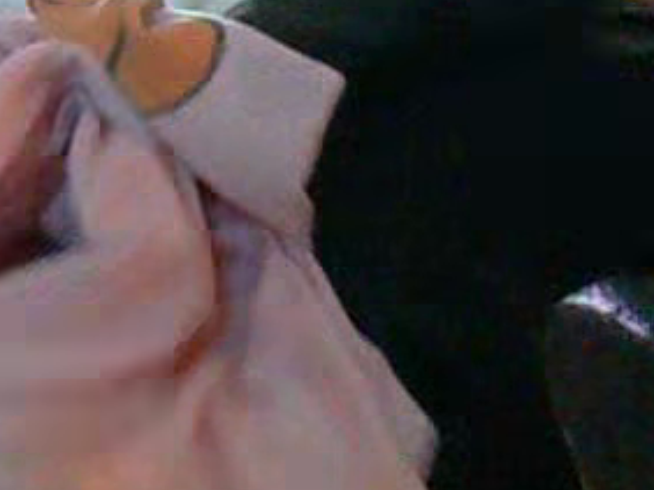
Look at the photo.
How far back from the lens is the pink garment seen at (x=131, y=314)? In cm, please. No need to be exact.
20
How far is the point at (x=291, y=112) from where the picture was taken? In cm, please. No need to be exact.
21
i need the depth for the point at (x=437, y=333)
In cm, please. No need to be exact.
19
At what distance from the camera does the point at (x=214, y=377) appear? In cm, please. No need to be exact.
19
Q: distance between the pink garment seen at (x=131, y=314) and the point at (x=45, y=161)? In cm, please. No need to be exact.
4
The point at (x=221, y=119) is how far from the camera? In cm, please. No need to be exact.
21
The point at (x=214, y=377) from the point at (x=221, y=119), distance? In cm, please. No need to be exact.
6
